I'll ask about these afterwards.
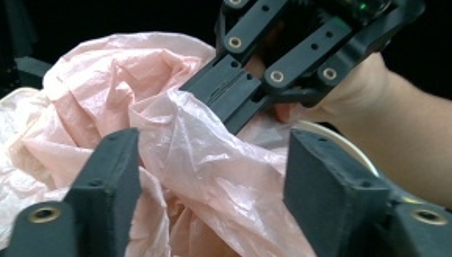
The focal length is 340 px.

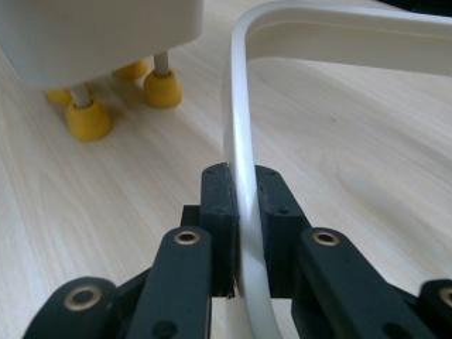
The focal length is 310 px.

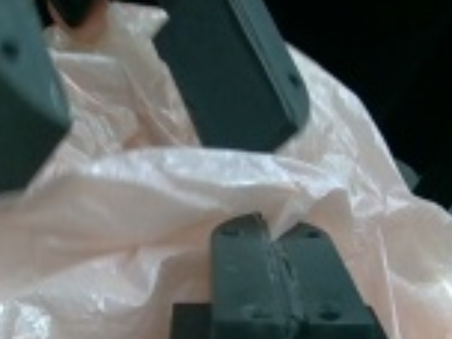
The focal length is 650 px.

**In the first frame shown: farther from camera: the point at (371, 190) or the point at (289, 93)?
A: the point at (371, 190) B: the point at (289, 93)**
B

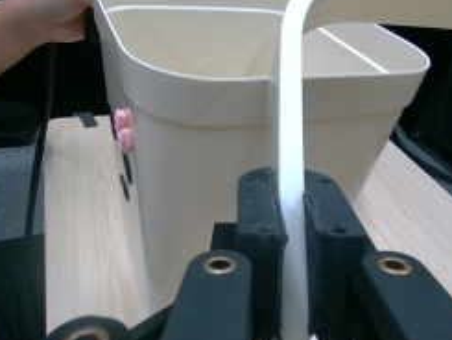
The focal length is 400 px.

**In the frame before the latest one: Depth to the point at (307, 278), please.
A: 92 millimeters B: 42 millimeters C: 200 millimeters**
A

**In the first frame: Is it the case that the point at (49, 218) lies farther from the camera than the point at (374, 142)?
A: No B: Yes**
A

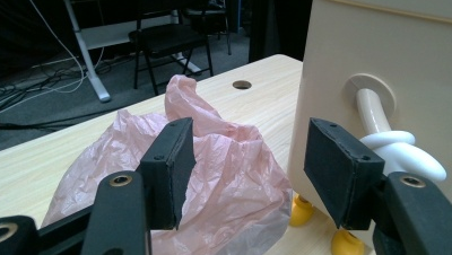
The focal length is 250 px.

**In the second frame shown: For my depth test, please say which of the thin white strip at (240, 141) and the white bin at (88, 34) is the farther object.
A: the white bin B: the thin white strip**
A

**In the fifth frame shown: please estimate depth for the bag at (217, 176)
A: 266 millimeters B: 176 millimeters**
B

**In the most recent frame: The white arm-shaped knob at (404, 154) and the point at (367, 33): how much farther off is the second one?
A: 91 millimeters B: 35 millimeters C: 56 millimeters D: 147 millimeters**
B

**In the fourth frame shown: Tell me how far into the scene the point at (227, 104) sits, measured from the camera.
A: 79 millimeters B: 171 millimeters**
B

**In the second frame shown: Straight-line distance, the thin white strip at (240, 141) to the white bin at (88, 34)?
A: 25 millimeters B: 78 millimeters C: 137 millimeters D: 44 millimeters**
C

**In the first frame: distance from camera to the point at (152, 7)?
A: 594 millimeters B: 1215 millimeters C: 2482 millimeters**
B

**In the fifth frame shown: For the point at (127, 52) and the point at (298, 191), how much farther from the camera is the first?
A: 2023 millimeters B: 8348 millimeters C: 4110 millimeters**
A

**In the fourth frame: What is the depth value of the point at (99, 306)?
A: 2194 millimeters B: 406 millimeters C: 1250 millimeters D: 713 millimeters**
B

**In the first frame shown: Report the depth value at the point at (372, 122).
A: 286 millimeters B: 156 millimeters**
A

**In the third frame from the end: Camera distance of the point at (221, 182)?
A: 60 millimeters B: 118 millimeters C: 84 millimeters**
B

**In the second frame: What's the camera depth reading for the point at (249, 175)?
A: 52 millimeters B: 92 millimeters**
B

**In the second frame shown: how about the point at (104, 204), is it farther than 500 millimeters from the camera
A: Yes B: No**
B

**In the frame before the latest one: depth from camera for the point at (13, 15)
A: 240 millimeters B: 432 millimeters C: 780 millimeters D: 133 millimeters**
B

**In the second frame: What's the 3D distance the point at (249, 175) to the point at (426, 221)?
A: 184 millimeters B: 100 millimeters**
A

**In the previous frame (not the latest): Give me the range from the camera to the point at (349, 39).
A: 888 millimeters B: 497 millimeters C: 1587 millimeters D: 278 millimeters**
D

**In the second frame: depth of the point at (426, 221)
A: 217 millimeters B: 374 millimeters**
A

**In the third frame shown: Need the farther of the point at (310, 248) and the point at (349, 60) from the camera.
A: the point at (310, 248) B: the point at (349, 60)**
B

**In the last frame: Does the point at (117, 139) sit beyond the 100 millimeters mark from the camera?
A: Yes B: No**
A

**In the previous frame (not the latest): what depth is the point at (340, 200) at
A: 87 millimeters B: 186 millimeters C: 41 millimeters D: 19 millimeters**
A

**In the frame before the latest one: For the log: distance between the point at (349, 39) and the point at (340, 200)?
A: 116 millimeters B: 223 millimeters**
B

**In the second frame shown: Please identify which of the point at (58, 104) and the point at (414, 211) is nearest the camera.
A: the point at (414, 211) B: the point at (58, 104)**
A

